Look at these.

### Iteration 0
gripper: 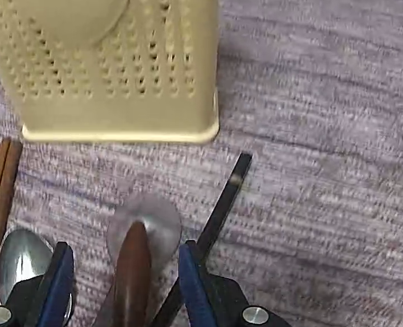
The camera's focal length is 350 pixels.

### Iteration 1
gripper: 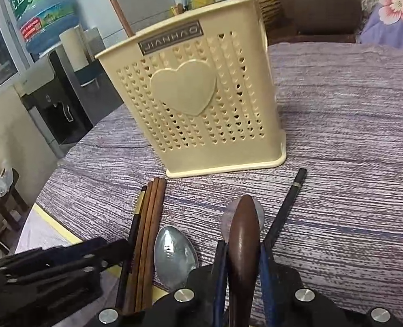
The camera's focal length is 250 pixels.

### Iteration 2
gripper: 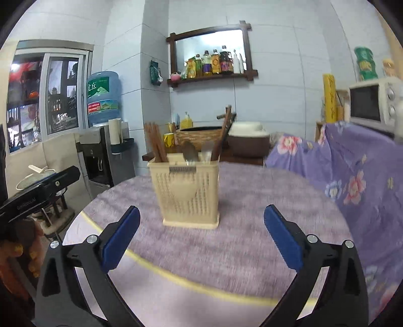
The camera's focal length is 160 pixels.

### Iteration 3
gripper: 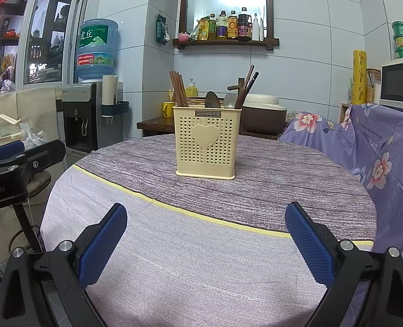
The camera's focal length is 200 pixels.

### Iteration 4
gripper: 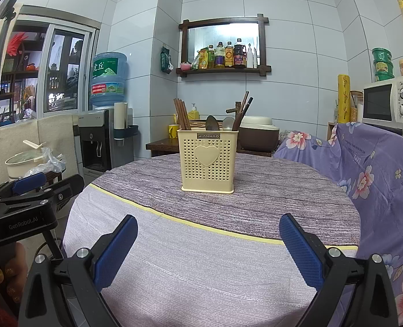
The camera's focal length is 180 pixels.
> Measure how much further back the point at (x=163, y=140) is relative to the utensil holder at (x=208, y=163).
Around 858 mm
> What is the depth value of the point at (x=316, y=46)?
Around 962 mm
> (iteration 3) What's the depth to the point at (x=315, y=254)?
Around 72 mm
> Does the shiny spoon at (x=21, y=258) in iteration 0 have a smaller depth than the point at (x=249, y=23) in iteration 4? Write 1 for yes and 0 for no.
1
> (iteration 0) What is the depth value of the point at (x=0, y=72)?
Around 171 mm
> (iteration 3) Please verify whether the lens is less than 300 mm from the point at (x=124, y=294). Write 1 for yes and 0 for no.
1
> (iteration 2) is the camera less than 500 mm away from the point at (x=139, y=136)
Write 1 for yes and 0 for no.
0
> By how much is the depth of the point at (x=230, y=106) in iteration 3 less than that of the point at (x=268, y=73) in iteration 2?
571 mm
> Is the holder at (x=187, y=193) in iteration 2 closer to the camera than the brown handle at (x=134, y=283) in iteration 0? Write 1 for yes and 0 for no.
0
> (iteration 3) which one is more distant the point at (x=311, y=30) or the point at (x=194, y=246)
The point at (x=311, y=30)
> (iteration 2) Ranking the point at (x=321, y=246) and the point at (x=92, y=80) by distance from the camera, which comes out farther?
The point at (x=92, y=80)
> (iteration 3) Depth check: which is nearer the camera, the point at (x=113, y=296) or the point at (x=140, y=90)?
The point at (x=113, y=296)
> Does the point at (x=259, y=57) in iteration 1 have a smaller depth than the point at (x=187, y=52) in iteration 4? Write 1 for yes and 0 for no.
1
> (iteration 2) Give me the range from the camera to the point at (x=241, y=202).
Around 410 mm
